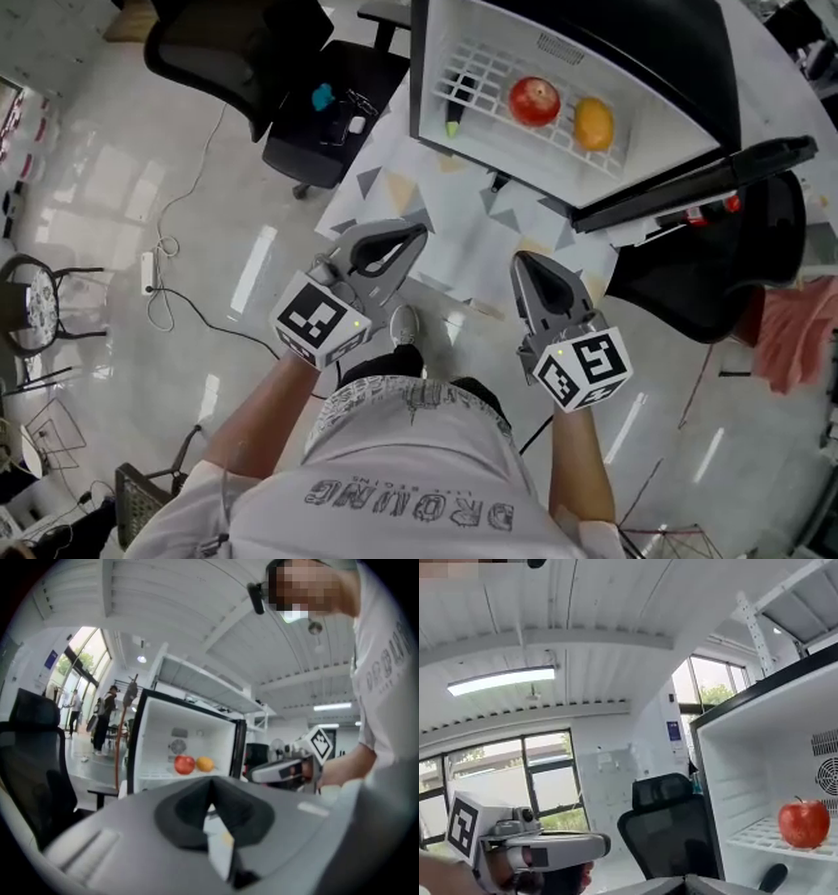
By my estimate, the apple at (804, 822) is 16cm from the camera.
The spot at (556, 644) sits 209cm from the camera.
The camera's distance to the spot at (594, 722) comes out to 382cm.
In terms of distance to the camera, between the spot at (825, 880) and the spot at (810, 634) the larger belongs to the spot at (810, 634).
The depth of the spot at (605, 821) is 302cm.
